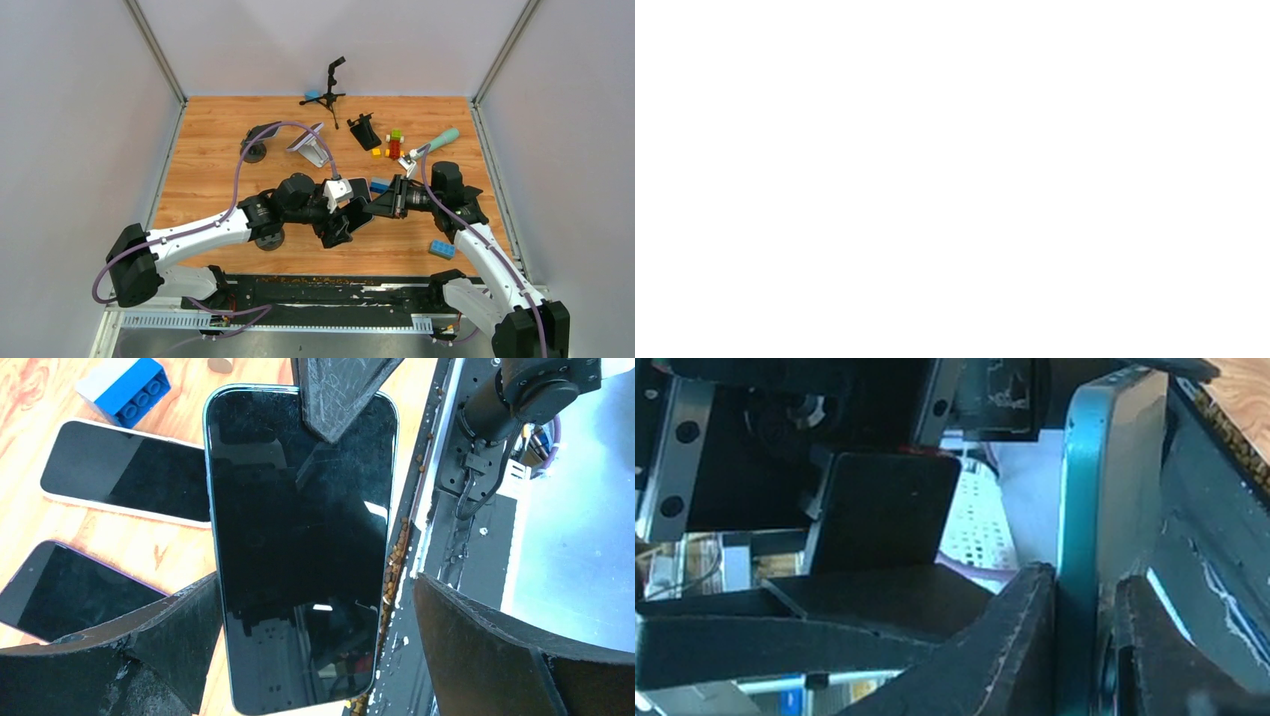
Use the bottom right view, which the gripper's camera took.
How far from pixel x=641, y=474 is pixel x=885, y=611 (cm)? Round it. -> Approximately 7 cm.
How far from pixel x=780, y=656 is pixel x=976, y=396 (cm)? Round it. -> Approximately 34 cm.
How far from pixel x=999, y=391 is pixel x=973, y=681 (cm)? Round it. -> Approximately 46 cm.
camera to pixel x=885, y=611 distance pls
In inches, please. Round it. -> Approximately 9 in.
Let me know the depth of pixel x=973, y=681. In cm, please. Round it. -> Approximately 9 cm.
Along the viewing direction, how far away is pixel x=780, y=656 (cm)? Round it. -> Approximately 22 cm.
